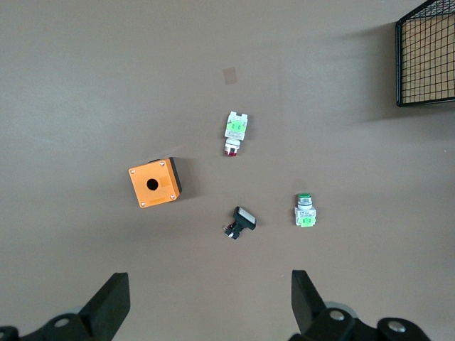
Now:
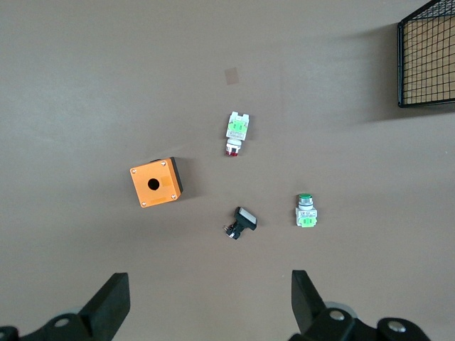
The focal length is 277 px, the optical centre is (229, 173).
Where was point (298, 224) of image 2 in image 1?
[298, 223]
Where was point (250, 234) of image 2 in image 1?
[249, 234]
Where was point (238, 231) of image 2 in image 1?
[237, 231]
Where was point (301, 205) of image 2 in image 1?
[300, 205]
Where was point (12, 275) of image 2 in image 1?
[11, 276]
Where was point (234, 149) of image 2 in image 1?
[232, 149]
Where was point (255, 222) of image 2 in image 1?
[254, 221]
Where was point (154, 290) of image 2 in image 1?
[154, 291]
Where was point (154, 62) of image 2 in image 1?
[153, 63]
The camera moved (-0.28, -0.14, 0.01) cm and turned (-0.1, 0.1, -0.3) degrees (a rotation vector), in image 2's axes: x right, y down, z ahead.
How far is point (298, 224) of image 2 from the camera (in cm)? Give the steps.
Match in image 1: (298, 223)
Lens distortion: small
With the camera's turn undone = (298, 223) rotated by (0.1, -0.1, 0.3) degrees = (297, 223)
Shift in x = 297 − 298 = -1 px, too small to triangulate
Depth ≈ 55.7 cm
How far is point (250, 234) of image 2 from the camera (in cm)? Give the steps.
Match in image 1: (249, 234)
Lens distortion: small
With the camera's turn undone = (249, 234) rotated by (0.1, -0.1, 0.3) degrees = (248, 234)
Shift in x = 248 − 250 = -2 px, too small to triangulate
Depth ≈ 58.7 cm
